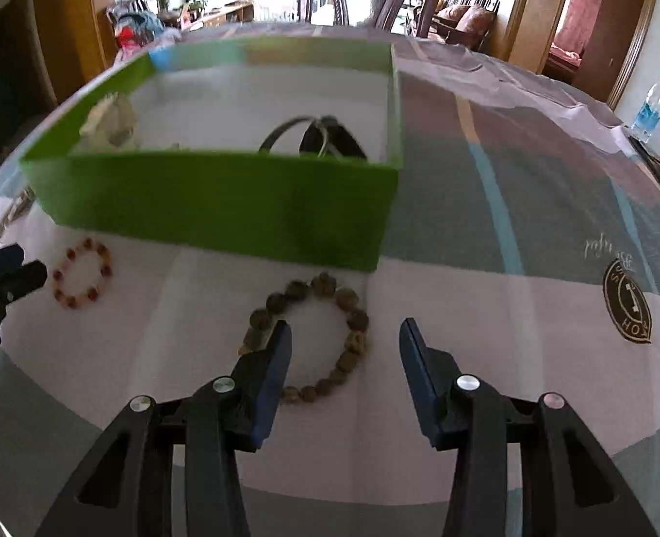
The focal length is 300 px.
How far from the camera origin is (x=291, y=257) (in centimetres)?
16.4

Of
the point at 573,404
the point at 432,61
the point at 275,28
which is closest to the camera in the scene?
the point at 573,404

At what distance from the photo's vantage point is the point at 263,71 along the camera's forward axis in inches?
9.76

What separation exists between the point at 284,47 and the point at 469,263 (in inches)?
9.96

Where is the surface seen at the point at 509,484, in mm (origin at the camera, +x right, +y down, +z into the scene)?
(87, 111, 101)

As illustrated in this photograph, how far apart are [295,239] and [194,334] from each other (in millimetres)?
73

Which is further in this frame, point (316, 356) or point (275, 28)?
point (275, 28)

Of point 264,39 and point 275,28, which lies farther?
point 275,28

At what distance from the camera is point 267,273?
0.542 feet

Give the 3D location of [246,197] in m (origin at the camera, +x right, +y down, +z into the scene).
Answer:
(-0.037, -0.031, 0.126)

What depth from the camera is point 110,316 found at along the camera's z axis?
144 millimetres

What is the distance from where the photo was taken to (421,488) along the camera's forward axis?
4.14 inches

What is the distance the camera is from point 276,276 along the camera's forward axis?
0.540 ft

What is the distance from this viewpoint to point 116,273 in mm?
159

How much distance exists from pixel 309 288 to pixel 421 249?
73 millimetres

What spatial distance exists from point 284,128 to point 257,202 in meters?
0.105

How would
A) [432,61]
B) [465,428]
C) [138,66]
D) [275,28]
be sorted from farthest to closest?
[275,28] > [432,61] > [138,66] > [465,428]

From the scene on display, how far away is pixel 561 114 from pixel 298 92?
44.5cm

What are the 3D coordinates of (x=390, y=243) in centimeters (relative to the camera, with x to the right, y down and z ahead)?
(3.7, -1.5, 18.0)

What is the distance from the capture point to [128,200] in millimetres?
139

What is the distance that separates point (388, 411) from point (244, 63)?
12.54 inches

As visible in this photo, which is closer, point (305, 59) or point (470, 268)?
point (470, 268)

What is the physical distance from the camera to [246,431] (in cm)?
6.1
